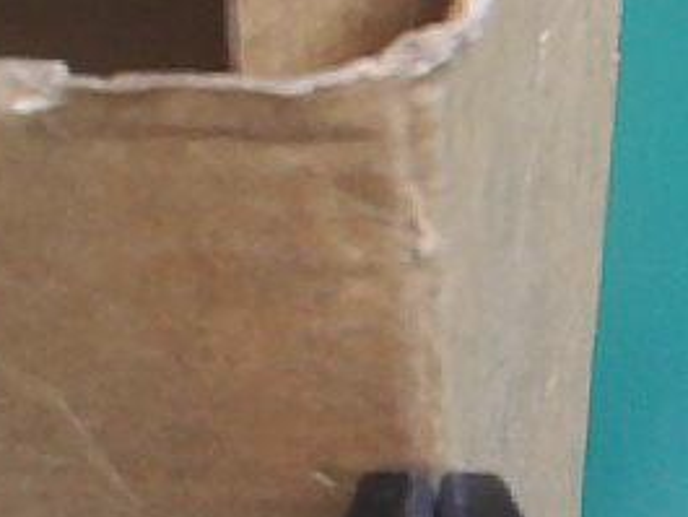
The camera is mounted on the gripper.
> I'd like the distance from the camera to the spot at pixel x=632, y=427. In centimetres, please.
Approx. 29.0 cm
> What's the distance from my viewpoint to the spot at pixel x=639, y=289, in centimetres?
Approx. 31.1 cm
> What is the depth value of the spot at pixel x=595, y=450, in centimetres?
Approx. 28.8 cm
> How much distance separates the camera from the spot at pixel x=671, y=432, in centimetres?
Approx. 28.7 cm
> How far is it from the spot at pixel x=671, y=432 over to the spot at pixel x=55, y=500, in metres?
Approx. 0.194 m
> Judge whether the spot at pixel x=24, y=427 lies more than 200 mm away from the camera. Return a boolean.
False
